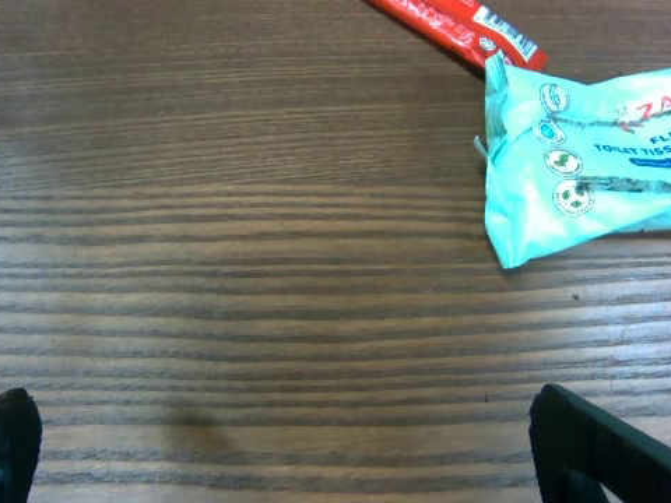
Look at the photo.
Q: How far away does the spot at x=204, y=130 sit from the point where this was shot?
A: 0.185 meters.
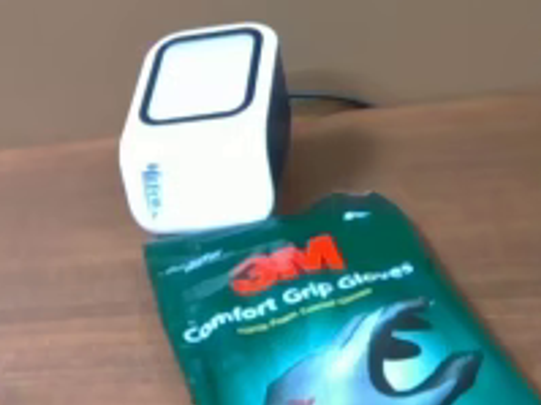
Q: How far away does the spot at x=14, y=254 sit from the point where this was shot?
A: 0.562 meters.
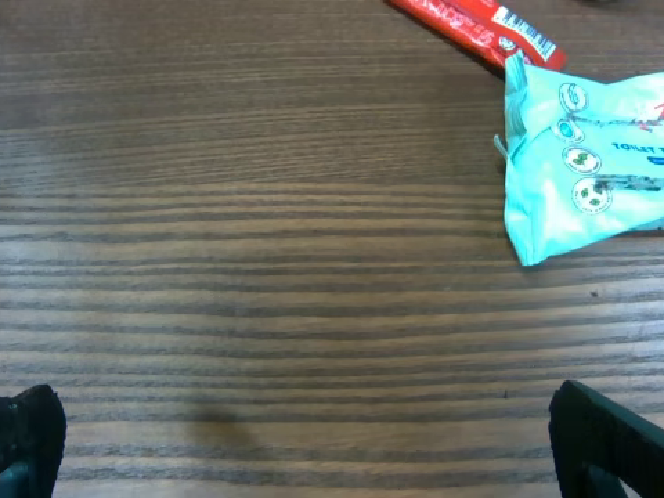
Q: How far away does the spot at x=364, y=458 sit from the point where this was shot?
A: 0.162 meters.
